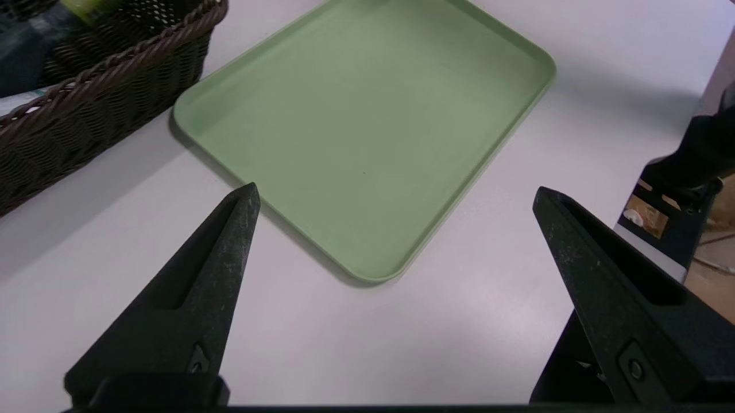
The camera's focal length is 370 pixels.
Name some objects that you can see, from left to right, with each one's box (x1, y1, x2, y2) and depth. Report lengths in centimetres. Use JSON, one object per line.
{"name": "brown wicker basket", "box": [0, 0, 228, 216], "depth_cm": 24.8}
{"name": "green tray", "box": [174, 0, 555, 282], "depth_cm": 38.4}

